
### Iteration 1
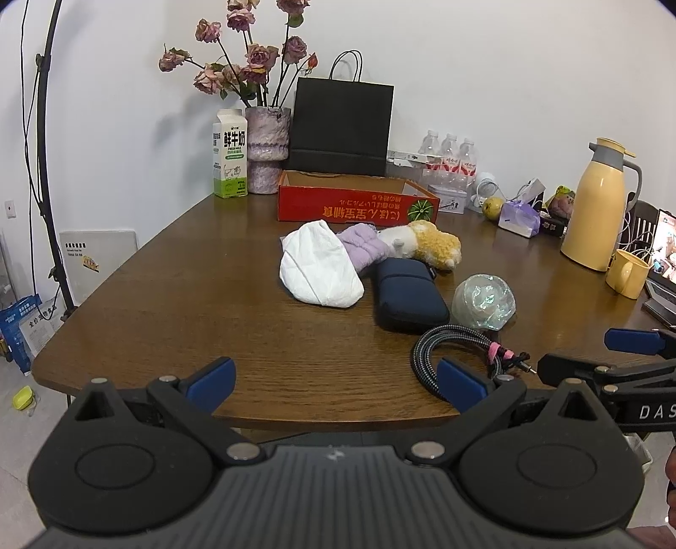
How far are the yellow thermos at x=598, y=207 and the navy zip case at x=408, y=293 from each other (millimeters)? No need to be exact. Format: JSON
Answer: {"result_mm": 572}
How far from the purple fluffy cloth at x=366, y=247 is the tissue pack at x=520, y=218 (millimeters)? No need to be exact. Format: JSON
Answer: {"result_mm": 566}
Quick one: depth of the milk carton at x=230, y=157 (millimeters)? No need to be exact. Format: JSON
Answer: {"result_mm": 710}
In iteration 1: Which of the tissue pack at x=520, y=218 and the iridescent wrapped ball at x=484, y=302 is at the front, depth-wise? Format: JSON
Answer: {"result": "iridescent wrapped ball"}

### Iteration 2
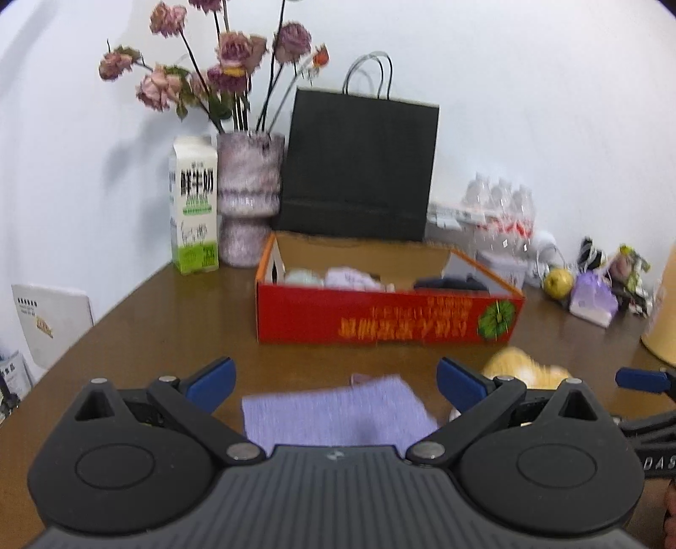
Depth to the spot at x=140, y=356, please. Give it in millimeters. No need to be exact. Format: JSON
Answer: {"result_mm": 270}
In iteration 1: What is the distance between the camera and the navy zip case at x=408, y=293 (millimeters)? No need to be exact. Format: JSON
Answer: {"result_mm": 318}
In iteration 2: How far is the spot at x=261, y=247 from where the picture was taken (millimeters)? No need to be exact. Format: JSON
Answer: {"result_mm": 551}
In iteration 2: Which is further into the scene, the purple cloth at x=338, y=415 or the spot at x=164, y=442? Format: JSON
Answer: {"result": "purple cloth at x=338, y=415"}
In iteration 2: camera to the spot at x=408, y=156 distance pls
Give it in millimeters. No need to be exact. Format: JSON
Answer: {"result_mm": 492}
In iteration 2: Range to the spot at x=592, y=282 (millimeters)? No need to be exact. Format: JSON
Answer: {"result_mm": 458}
